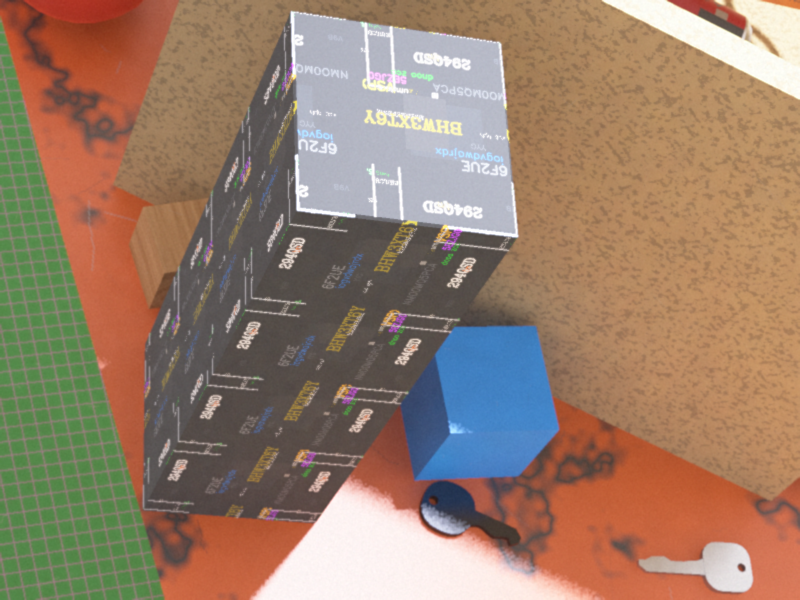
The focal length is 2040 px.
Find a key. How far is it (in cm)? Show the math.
Location: (460, 513)
Edge pixels: (422, 496), (517, 543)
Size in pixels = sqrt((517 - 422)**2 + (543 - 496)**2) = 106 px
Real size ~ 4.2 cm
Distance = focal length * real size / size in pixels = 2040 * 4.2 / 106 = 80.8 cm
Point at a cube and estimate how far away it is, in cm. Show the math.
Location: (480, 405)
Edge pixels: (475, 327), (482, 477)
Size in pixels = sqrt((482 - 475)**2 + (477 - 327)**2) = 150 px
Real size ~ 6.2 cm
Distance = focal length * real size / size in pixels = 2040 * 6.2 / 150 = 84.3 cm
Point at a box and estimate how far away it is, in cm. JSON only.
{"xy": [325, 266], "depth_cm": 60.4}
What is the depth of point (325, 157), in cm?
58.6
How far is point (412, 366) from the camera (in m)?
0.664
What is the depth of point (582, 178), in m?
0.722
